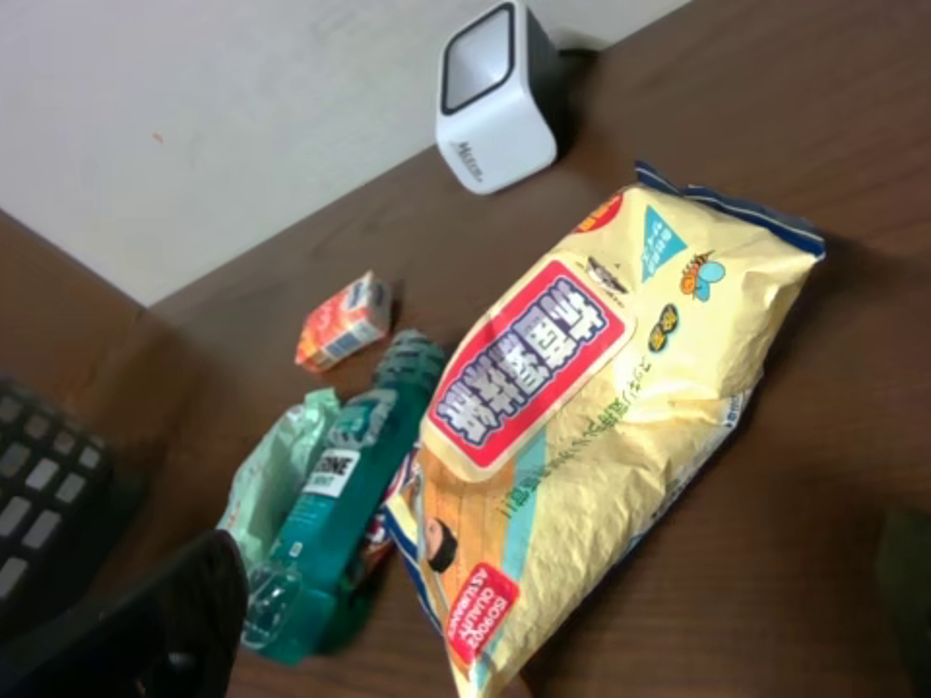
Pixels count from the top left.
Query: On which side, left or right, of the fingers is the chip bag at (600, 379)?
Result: right
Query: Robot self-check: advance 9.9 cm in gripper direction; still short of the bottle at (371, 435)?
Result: yes
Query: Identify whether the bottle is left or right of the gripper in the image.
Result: left
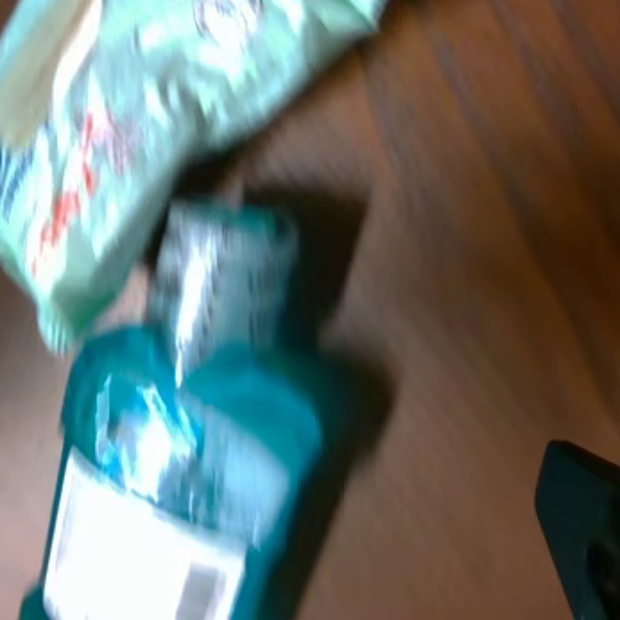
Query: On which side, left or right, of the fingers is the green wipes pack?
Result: left
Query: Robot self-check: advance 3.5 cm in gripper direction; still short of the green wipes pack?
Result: yes
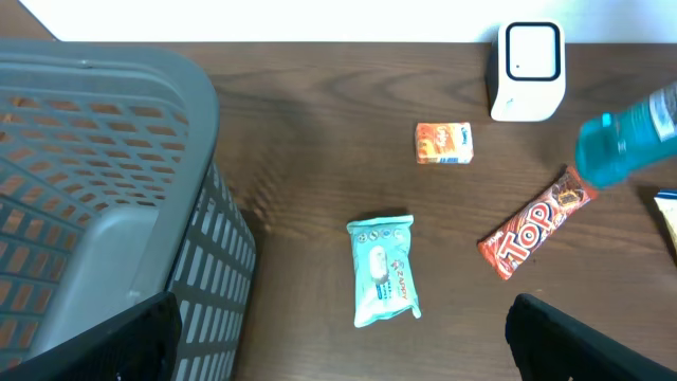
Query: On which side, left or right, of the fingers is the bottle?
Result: right
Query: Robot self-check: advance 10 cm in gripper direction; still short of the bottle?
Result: yes
